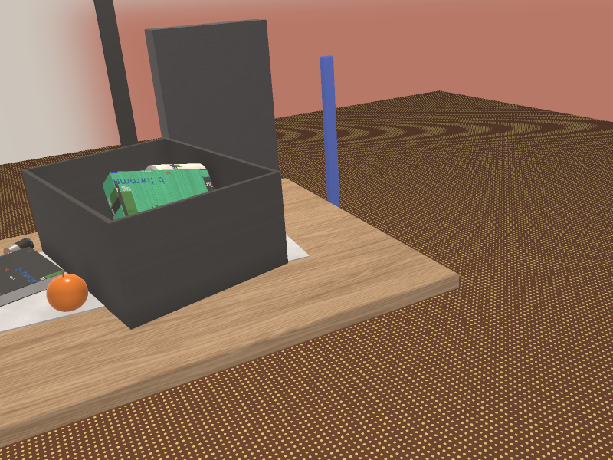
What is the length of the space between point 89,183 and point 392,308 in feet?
2.163

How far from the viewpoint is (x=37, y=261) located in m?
1.061

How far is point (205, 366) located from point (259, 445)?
106.0cm

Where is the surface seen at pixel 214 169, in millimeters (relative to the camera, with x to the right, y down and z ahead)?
(-178, -116, 1126)

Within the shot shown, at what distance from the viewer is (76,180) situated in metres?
1.149

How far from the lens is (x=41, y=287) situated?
3.252 ft

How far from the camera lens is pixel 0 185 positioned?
4.423 meters

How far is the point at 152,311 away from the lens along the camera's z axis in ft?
2.889

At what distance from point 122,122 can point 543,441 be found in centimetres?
247.2

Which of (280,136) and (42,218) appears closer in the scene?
(42,218)

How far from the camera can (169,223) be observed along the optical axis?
0.860m

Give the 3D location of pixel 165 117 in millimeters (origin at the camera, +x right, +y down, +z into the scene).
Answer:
(-922, -736, 3824)

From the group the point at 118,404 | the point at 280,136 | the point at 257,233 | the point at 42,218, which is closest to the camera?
the point at 118,404

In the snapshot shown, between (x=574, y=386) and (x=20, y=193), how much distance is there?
12.529 feet

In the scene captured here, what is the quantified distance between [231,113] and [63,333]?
330.4 cm

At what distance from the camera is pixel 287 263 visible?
1.038 meters

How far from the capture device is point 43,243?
44.29 inches

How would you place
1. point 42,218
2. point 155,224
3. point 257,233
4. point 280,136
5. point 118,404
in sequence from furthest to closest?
point 280,136 > point 42,218 > point 257,233 > point 155,224 > point 118,404

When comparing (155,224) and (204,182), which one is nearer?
(155,224)

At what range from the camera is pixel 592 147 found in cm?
437.8

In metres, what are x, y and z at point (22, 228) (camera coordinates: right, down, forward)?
(-1.732, -0.012, 3.559)

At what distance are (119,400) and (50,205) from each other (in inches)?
16.56

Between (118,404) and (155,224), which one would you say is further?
(155,224)
